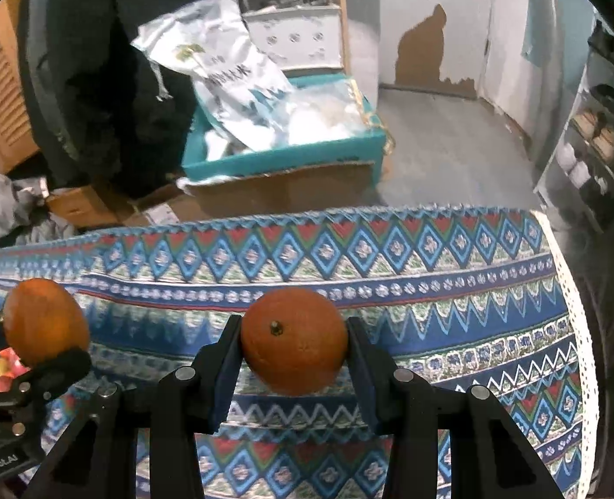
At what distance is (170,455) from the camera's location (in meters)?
0.04

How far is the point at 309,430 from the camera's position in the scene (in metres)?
0.18

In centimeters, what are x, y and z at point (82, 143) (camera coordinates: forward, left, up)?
(38.2, 46.5, 22.7)

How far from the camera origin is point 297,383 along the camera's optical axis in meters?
0.09

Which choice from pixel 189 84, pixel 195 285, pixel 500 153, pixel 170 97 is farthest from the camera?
pixel 500 153

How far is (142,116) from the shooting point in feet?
1.54

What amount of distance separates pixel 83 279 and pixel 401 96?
1.56m

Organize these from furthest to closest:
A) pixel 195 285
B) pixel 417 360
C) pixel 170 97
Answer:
1. pixel 170 97
2. pixel 195 285
3. pixel 417 360

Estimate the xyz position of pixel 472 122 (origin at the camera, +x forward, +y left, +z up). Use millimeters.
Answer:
(1097, -867, 664)

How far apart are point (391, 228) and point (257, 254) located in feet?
0.44

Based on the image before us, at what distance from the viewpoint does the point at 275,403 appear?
0.653 feet

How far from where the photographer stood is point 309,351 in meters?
0.09

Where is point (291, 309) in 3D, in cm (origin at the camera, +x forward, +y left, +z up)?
(9.4, 0.5, -2.1)

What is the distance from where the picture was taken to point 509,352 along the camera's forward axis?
0.629 feet

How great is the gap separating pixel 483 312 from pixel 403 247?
0.11 metres

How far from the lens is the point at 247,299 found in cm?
24.8

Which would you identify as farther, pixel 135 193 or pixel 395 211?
pixel 135 193

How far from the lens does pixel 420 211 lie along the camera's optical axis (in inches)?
10.55

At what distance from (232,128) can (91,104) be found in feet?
1.03

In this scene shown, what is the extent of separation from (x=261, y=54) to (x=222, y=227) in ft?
1.38

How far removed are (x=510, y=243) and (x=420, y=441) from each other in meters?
0.28

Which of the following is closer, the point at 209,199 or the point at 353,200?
the point at 209,199

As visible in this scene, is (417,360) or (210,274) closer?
(417,360)
